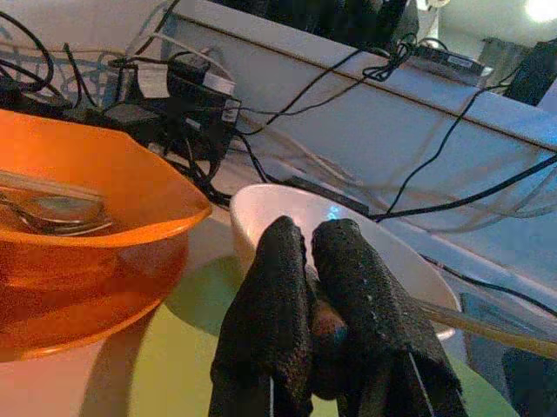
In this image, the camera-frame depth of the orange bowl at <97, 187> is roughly 279 millimetres.
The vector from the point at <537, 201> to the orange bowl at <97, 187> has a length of 486 millimetres.
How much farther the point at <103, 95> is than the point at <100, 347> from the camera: 399 millimetres.
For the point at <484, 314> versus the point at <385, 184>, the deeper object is the point at <385, 184>.
